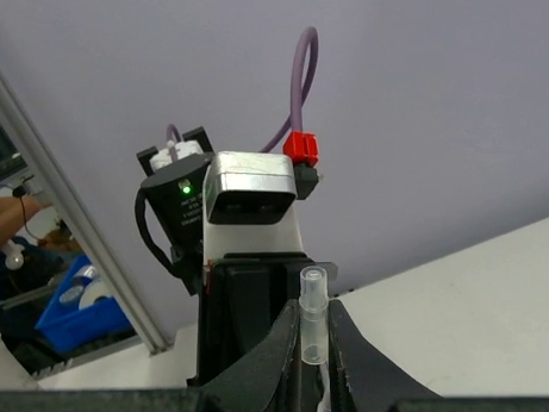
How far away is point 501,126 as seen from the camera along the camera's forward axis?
30.81 inches

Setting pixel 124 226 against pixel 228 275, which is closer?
pixel 228 275

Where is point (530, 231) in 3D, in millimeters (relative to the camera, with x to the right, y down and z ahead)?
(451, 44, 783)

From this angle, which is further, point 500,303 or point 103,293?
point 103,293

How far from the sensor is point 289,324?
0.393 ft

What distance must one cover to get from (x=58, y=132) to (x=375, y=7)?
1.673 ft

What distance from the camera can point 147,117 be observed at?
745 millimetres

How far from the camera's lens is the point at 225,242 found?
266mm

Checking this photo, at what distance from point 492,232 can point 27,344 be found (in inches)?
63.35

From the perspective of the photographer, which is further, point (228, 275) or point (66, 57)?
point (66, 57)

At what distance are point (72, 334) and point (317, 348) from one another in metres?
1.10

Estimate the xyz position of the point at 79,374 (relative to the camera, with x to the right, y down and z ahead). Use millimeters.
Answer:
(-373, 324, 909)

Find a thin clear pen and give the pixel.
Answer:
(312, 307)

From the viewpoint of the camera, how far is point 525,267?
0.70 meters

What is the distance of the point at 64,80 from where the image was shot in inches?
28.32

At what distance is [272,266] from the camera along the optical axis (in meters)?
0.26

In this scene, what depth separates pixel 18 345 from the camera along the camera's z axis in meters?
1.71

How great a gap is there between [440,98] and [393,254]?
0.953 ft
